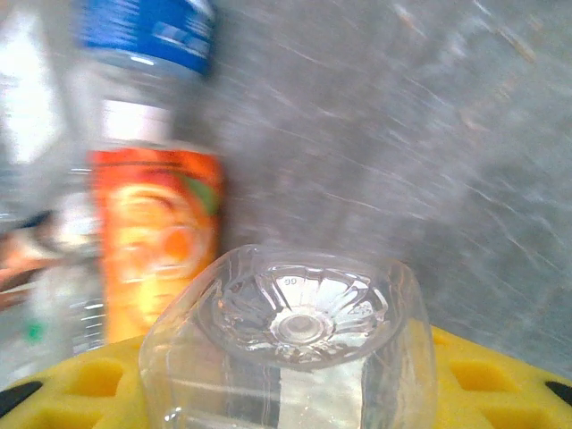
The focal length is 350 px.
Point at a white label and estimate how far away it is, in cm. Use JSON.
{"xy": [30, 113], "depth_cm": 22.5}
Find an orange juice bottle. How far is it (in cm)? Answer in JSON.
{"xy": [157, 189], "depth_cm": 16.3}
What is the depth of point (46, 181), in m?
0.223
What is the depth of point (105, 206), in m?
0.165
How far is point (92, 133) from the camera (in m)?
0.211
